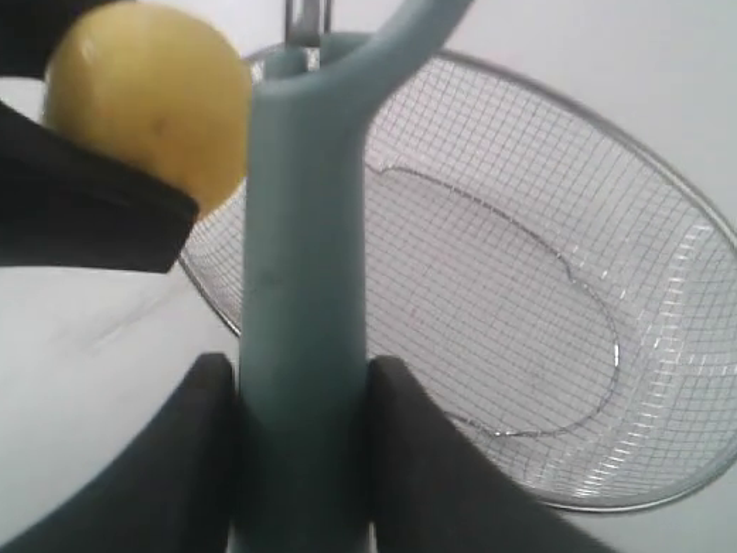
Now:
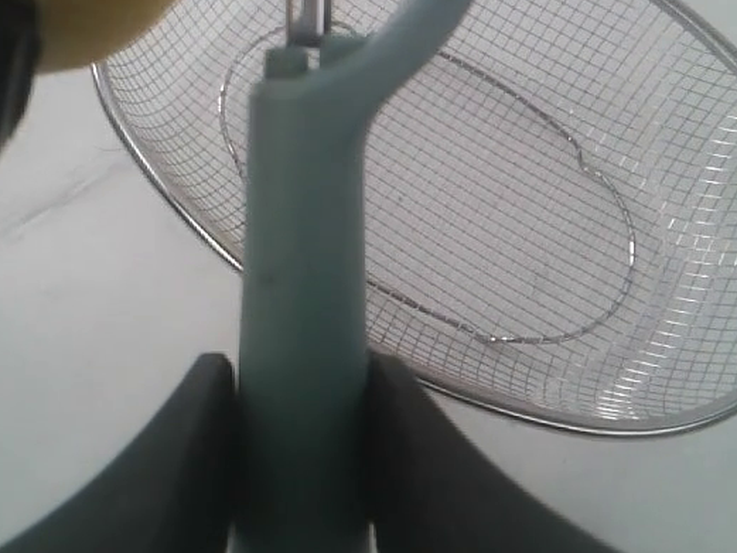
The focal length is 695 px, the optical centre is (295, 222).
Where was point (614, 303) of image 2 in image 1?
[602, 399]
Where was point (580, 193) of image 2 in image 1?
[570, 302]
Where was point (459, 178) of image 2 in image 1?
[463, 291]
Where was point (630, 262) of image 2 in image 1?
[615, 363]
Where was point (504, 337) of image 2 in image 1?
[507, 431]
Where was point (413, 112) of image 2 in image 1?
[422, 235]
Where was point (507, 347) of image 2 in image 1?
[509, 440]
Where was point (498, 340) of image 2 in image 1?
[502, 434]
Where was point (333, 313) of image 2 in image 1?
moved
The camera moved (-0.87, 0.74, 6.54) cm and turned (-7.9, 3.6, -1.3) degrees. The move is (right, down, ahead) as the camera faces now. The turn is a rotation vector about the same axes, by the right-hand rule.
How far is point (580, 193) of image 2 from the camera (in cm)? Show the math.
In image 1: (570, 302)
Lens distortion: small
With the camera's turn undone = (570, 302) rotated by (7.9, -3.6, 1.3) degrees = (518, 211)
Parallax in x = 518 - 580 = -62 px
Pixels from centre = 518 - 295 = 223 px
Depth = (focal length * move right - pixels from centre * move ahead) / parallax = (695 * (-0.87) - 223 * 6.54) / (-62) = (-604.65 - 1458.42) / (-62) = -2063.07 / (-62) = 33.3 cm
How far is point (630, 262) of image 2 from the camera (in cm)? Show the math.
In image 1: (615, 363)
Lens distortion: small
With the camera's turn undone = (615, 363) rotated by (7.9, -3.6, 1.3) degrees = (556, 269)
Parallax in x = 556 - 630 = -74 px
Pixels from centre = 556 - 295 = 261 px
Depth = (focal length * move right - pixels from centre * move ahead) / parallax = (695 * (-0.87) - 261 * 6.54) / (-74) = (-604.65 - 1706.94) / (-74) = -2311.59 / (-74) = 31.2 cm
